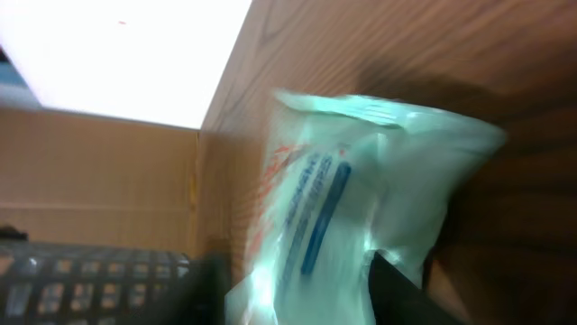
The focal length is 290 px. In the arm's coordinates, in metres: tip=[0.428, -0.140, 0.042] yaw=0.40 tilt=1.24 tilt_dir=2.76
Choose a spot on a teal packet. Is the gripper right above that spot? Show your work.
Teal packet: pixel (371, 157)
Where the gripper would land: (287, 266)
Gap right in the picture ≈ 0.019 m
Gap up in the picture ≈ 0.035 m
Picture right, in the arm's axes = (cos(yaw), sin(yaw)) = (cos(0.40), sin(0.40)) = (0.921, 0.389)
Picture up, in the arm's axes = (-sin(yaw), cos(yaw)) = (-0.389, 0.921)
Move = gap right × picture right + gap up × picture up = 0.019 × (0.921, 0.389) + 0.035 × (-0.389, 0.921) = (0.004, 0.040) m
Goal = tip + move = (0.428, -0.140) + (0.004, 0.040) = (0.432, -0.100) m
Distance to move = √(0.004² + 0.040²) = 0.040 m
Lined up (within 0.02 m)? 0.040 ≥ 0.02, so no
